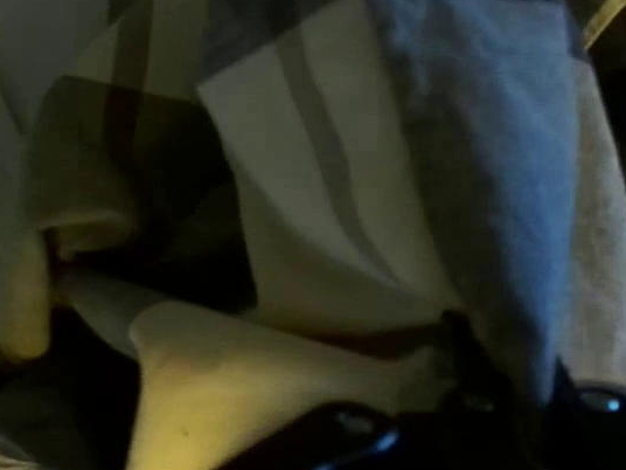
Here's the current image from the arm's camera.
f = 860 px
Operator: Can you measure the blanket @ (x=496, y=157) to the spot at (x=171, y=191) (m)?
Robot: That's roughly 0.115 m.
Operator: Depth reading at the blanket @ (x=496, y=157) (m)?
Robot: 0.137 m or so.
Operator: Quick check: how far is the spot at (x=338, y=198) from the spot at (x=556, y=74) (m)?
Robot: 0.043 m
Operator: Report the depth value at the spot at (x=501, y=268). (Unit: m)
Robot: I'd estimate 0.134 m.
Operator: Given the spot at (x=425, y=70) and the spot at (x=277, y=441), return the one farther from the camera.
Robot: The spot at (x=425, y=70).
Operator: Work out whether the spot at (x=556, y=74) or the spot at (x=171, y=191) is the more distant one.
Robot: The spot at (x=171, y=191) lies farther out.
